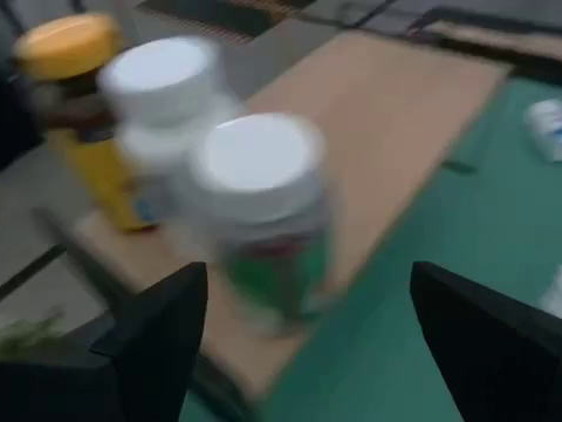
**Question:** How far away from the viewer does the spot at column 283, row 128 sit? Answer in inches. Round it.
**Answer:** 6 inches.

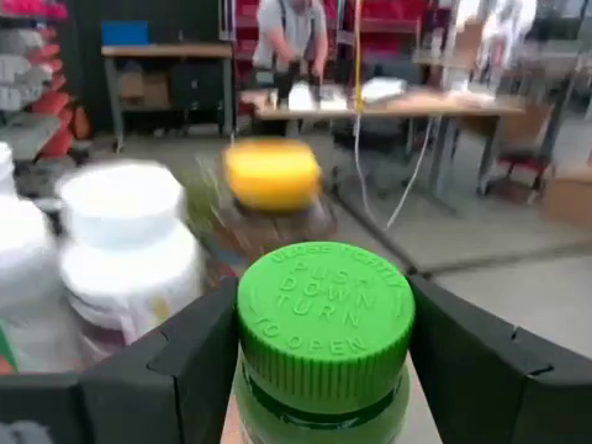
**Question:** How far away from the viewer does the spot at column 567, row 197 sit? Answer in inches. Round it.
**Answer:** 108 inches.

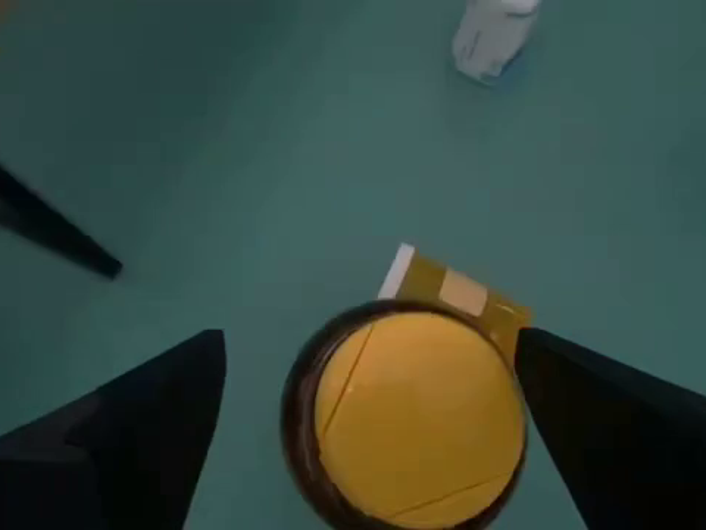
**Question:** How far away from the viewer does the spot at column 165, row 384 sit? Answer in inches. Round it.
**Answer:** 3 inches.

